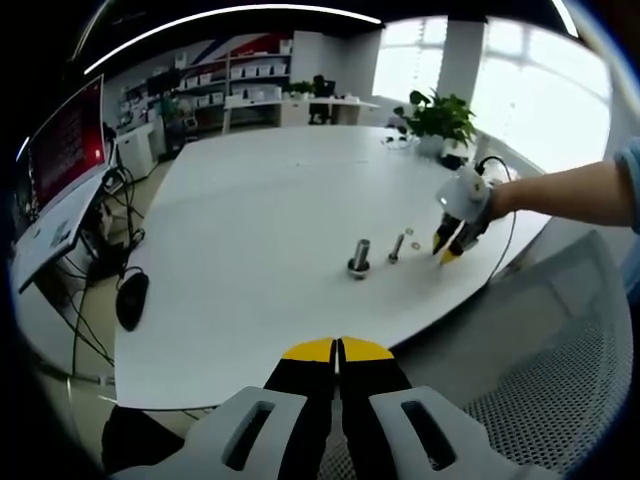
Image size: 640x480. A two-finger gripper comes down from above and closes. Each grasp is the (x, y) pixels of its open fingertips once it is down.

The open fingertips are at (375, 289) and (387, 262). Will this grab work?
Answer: No

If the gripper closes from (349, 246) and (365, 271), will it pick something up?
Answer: Yes

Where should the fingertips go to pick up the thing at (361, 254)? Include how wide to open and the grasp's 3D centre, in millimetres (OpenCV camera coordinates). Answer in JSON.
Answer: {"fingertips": [[342, 251], [378, 264]], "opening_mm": 59, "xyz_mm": [43, 23, 326]}

